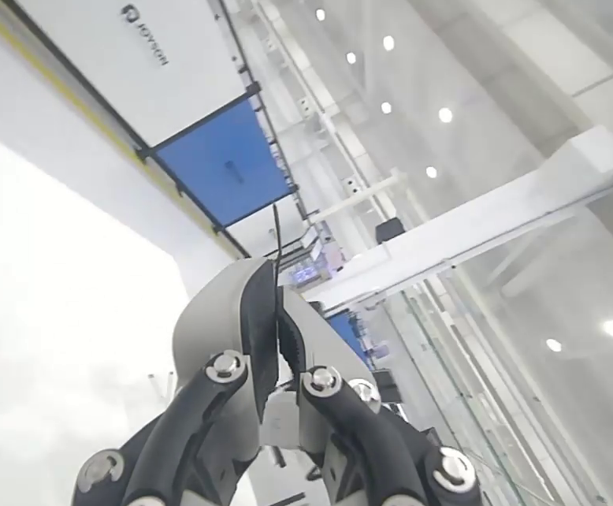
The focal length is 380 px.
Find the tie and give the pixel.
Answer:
(279, 252)

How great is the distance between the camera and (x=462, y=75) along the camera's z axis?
11.255ft

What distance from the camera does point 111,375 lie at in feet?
1.519

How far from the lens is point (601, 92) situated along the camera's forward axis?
2560 millimetres

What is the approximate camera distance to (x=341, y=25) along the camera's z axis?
4780mm

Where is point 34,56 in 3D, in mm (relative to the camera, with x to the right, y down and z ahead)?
(-1442, -1053, 1852)

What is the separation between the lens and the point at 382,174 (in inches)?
188.88

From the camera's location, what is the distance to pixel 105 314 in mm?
514

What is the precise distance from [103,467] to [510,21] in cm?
359.7

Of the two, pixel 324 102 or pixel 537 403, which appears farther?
pixel 324 102

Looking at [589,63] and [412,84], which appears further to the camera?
[412,84]

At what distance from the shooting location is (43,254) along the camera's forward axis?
0.442 metres

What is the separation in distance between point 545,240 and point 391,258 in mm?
1485

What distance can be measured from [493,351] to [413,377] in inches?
39.27

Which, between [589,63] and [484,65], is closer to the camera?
[589,63]

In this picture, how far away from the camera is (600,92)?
2562 millimetres

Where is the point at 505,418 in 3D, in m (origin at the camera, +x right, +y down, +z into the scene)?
(2.361, 1.968, 4.429)

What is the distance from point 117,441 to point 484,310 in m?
4.657
